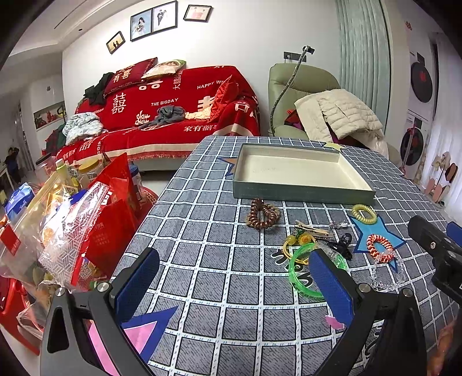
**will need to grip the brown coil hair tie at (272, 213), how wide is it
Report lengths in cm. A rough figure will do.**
About 4cm.

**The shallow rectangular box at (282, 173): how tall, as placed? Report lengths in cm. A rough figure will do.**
It's 3cm tall.

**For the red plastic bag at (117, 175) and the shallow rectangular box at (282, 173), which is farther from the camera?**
My answer is the red plastic bag.

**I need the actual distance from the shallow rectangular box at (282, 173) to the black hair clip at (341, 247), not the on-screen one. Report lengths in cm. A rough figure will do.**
It's about 23cm.

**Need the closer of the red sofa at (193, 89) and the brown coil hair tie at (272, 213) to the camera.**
Looks like the brown coil hair tie.

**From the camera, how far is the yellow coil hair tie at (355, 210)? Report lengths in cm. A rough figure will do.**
Somewhere near 27cm.

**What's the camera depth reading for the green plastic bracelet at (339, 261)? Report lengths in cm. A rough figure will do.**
Depth: 18cm.

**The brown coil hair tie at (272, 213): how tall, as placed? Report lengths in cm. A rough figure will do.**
It stands 2cm high.

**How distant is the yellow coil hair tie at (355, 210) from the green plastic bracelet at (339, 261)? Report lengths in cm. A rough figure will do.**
14cm or so.

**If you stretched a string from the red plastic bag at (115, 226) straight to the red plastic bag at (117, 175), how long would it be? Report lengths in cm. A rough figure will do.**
Somewhere around 23cm.

